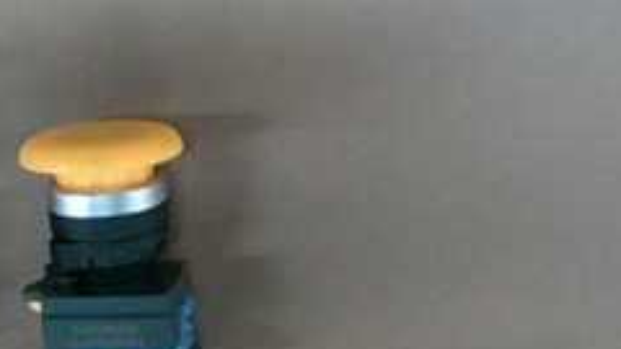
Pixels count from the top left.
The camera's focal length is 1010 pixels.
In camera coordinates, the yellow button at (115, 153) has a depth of 0.238 metres.
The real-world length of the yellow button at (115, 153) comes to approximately 0.037 metres.
